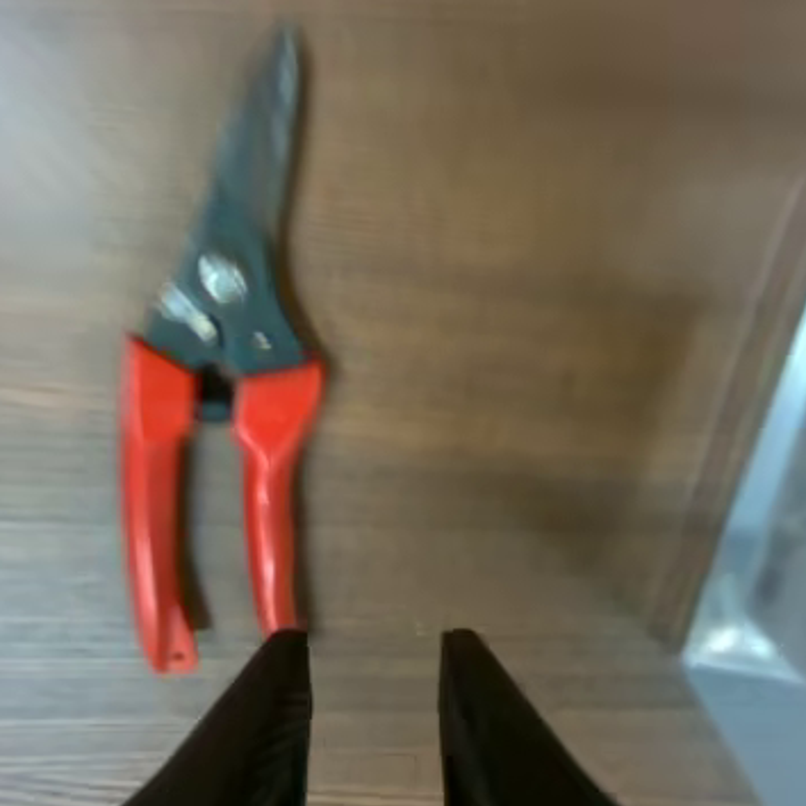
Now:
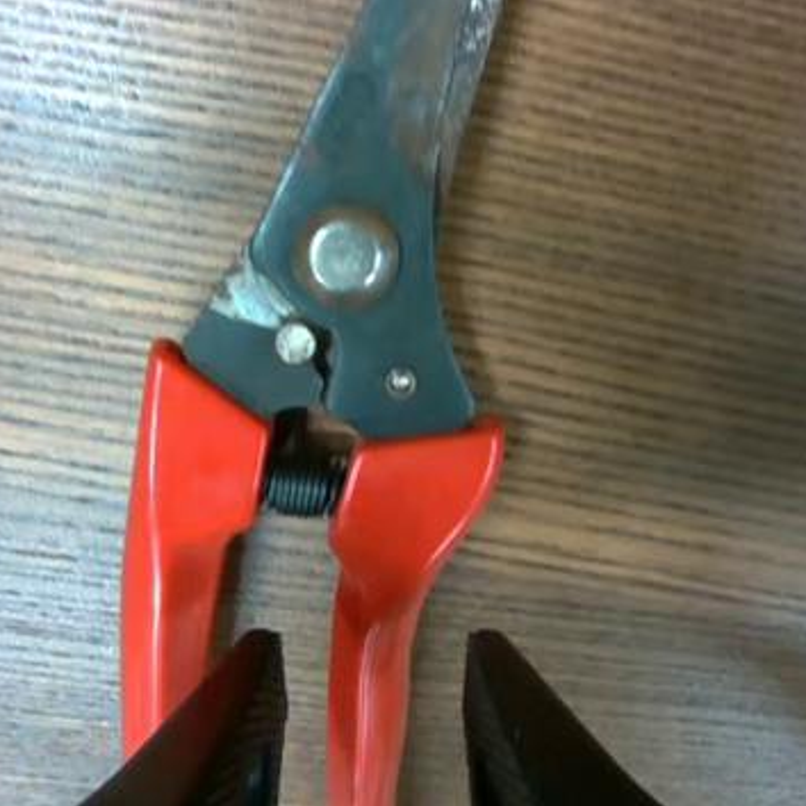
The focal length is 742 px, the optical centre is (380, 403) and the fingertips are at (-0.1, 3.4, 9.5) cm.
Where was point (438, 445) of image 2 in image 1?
[286, 372]
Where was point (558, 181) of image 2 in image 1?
[337, 225]
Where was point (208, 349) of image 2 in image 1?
[155, 334]
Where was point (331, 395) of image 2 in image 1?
[226, 353]
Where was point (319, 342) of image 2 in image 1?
[217, 327]
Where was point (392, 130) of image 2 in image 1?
[236, 212]
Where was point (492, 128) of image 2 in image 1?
[297, 201]
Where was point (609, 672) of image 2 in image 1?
[415, 513]
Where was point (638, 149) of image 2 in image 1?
[379, 205]
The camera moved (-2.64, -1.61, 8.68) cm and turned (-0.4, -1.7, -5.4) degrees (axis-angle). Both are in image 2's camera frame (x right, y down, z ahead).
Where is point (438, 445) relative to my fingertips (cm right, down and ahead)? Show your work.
Same point in image 1: (286, 372)
Lens distortion: small
Corrected for the turn = (286, 372) rotated by (0.4, 1.7, 5.4) degrees = (312, 359)
Disparity in x = 312 - 438 = -126 px
Pixels from centre = 312 - 380 = -68 px
Depth = (focal length * move right - pixels from centre * move ahead) / disparity = (742 * (-2.64) - (-68) * 8.68) / (-126) = (-1958.88 - (-590.24)) / (-126) = -1368.64 / (-126) = 10.9 cm
Right of the camera = (x - centre x) * depth / focal length = (438 - 380) * 10.9 / 742 = 0.9 cm
Down from the camera = (y - centre y) * depth / focal length = (445 - 403) * 10.9 / 742 = 0.6 cm
From the fingertips = (right, down, depth) - fingertips = (0.9, 0.6, 10.9) - (-0.1, 3.4, 9.5) = (1.0, -2.8, 1.4) cm
Is that point where the fingertips would close? no
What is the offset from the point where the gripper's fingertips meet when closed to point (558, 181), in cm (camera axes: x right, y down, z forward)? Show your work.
Same point in image 1: (337, 225)
Lens distortion: small
Corrected for the turn = (337, 225) rotated by (0.4, 1.7, 5.4) degrees = (376, 217)
Disparity in x = 376 - 558 = -182 px
Pixels from centre = 376 - 380 = -4 px
Depth = (focal length * move right - pixels from centre * move ahead) / disparity = (742 * (-2.64) - (-4) * 8.68) / (-182) = (-1958.88 - (-34.72)) / (-182) = -1924.16 / (-182) = 10.6 cm
Right of the camera = (x - centre x) * depth / focal length = (558 - 380) * 10.6 / 742 = 2.5 cm
Down from the camera = (y - centre y) * depth / focal length = (181 - 403) * 10.6 / 742 = -3.2 cm
From the fingertips = (right, down, depth) - fingertips = (2.5, -3.2, 10.6) - (-0.1, 3.4, 9.5) = (2.6, -6.6, 1.1) cm
Is that point where the fingertips would close? no
